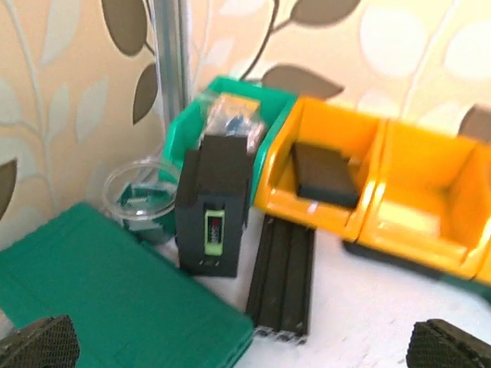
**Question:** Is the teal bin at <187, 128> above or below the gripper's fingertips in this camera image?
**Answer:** Above

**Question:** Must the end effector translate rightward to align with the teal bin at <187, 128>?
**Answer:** No

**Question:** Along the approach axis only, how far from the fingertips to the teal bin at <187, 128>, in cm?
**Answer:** 37.3 centimeters

